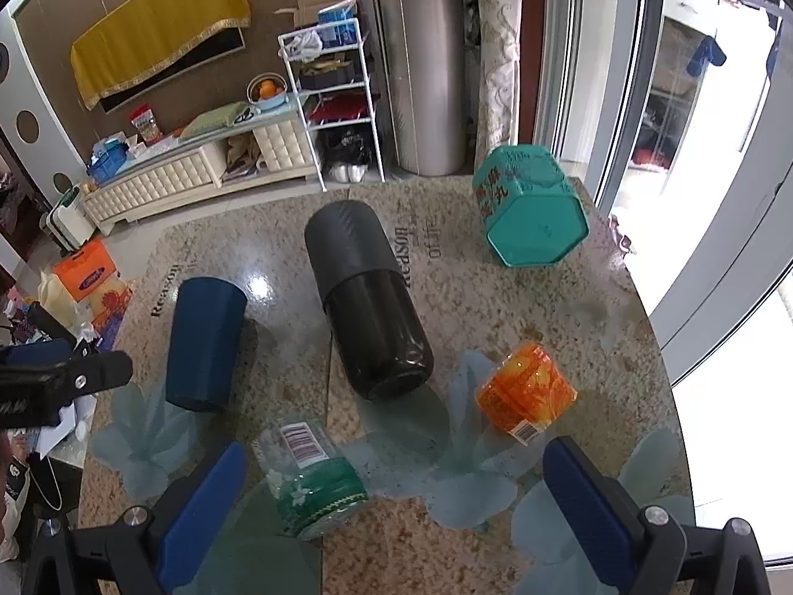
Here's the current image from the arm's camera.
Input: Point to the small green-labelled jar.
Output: column 314, row 480
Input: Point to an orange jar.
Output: column 526, row 392
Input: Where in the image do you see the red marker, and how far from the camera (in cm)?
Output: Not in this picture.
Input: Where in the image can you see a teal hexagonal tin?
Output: column 529, row 210
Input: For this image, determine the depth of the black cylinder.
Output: About 26.7 cm.
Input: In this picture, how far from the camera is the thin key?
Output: Not in view.
